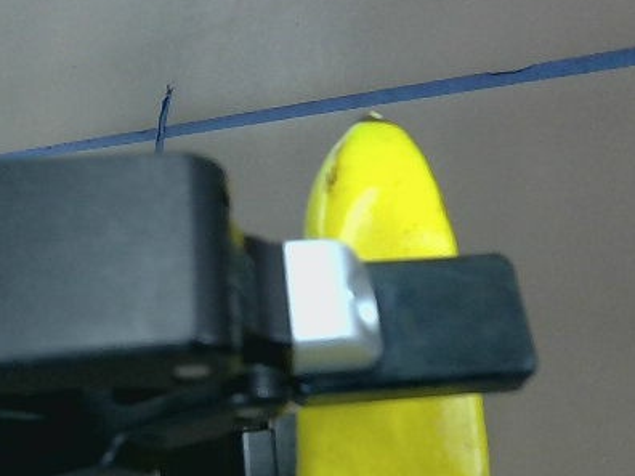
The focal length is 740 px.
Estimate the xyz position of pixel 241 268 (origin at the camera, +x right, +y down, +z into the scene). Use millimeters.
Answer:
(-10, 4, 94)

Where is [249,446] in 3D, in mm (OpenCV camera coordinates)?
(-14, 44, 154)

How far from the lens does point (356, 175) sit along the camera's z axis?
148mm

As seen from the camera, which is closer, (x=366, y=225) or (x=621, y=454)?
(x=366, y=225)

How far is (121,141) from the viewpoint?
25.45 inches

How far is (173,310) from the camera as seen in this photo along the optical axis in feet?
0.276

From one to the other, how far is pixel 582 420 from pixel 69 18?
614 mm

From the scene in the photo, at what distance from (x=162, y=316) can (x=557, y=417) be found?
1.061ft

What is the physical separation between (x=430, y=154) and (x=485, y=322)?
35.0 centimetres

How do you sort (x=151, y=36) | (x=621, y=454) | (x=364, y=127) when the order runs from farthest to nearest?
(x=151, y=36)
(x=621, y=454)
(x=364, y=127)

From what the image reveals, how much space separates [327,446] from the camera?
0.128 m

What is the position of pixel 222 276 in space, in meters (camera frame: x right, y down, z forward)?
(-0.011, 0.005, 0.088)

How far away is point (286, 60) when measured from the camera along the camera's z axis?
54.2 centimetres

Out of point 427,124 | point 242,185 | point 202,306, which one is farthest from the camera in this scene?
point 242,185

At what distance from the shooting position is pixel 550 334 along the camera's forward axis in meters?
0.378

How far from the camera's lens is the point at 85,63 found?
0.706 m

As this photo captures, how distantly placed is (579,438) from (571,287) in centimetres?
7.6

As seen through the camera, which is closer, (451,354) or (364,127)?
(451,354)

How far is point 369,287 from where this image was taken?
0.344 feet

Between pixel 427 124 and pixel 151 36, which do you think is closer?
pixel 427 124

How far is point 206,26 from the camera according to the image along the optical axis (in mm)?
608

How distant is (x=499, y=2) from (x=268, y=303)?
0.392 meters

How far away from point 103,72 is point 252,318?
2.092 feet
